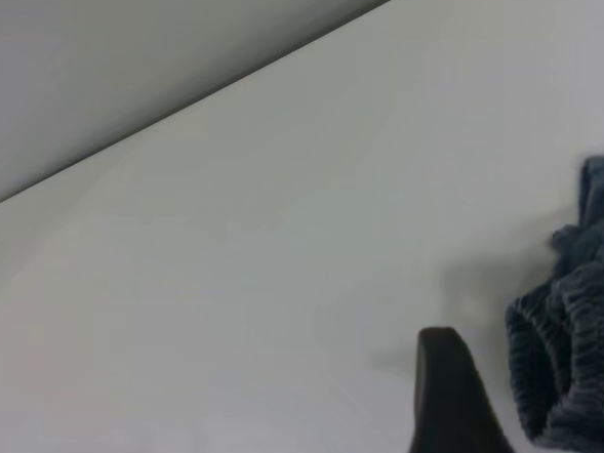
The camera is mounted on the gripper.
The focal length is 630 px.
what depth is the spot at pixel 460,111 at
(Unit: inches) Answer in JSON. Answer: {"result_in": 19.0}
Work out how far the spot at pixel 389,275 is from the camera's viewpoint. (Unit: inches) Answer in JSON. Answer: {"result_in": 18.6}
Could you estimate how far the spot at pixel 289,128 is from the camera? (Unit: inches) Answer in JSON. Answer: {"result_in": 21.5}
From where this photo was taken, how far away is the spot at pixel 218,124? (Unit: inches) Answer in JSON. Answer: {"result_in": 22.7}
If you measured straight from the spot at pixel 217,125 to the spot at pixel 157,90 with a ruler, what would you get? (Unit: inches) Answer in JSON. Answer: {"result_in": 2.8}
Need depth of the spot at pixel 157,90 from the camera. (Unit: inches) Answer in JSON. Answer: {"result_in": 23.4}
